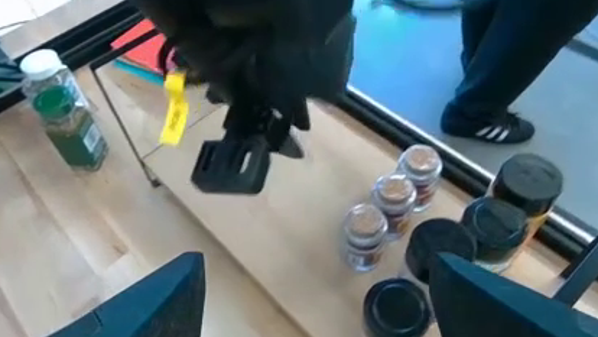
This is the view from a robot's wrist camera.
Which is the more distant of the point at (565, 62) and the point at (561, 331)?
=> point at (565, 62)
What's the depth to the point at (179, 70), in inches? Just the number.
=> 12.7
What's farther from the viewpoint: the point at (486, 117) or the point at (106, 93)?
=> point at (486, 117)
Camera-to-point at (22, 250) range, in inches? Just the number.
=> 20.4
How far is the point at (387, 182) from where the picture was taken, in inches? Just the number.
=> 16.6
